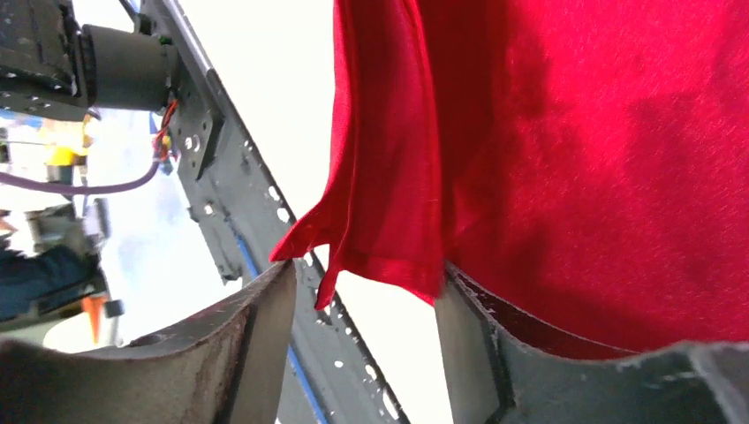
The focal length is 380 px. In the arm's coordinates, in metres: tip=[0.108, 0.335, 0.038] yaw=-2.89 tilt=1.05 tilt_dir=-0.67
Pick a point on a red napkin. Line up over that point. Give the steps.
Red napkin: pixel (539, 163)
Where the gripper would land: (364, 267)
Gap right in the image ≈ 0.057 m
Gap up in the image ≈ 0.040 m
Image right, in the arm's axes = (cos(yaw), sin(yaw)) = (cos(-2.89), sin(-2.89)) = (-0.969, -0.249)
Image up, in the arm's axes = (-sin(yaw), cos(yaw)) = (0.249, -0.969)
Move = gap right × image right + gap up × image up = 0.057 × (-0.969, -0.249) + 0.040 × (0.249, -0.969) = (-0.045, -0.053) m
Goal = tip + move = (0.108, 0.335) + (-0.045, -0.053) = (0.063, 0.282) m
Distance to move = √((-0.045)² + (-0.053)²) = 0.070 m
Lined up before moving (within 0.02 m)? 0.070 ≥ 0.02, so no
